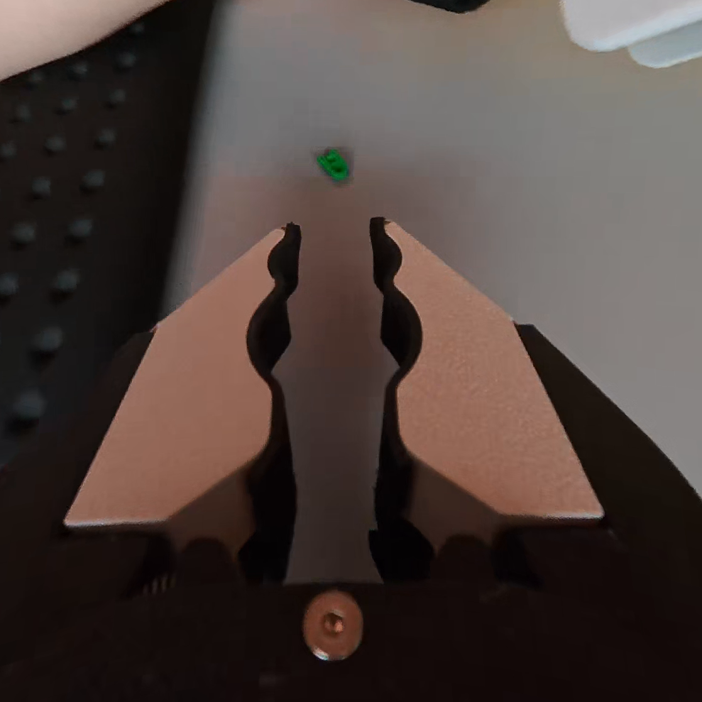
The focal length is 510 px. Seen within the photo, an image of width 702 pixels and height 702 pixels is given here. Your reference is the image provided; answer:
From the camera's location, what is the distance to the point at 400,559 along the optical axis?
0.158 meters

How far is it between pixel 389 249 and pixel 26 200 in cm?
15.6

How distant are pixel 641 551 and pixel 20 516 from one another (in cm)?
7.6

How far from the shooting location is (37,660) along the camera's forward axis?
0.053 metres

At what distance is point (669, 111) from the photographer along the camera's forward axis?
0.636ft

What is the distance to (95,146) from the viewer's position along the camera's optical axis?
7.55 inches

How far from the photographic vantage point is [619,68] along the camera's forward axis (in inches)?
7.98

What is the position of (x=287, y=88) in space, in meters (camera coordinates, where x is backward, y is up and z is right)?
(-0.220, 0.124, -0.030)

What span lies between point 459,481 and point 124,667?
0.139 ft

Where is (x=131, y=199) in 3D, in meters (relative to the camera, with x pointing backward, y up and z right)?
(-0.184, 0.059, -0.084)

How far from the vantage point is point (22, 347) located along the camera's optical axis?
0.167 metres

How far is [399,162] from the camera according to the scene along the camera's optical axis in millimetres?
200

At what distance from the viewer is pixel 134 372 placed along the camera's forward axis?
87 mm

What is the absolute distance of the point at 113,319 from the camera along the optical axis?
172 millimetres

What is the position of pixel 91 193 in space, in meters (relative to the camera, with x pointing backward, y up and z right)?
(-0.185, 0.062, -0.100)

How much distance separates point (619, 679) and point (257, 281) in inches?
3.31
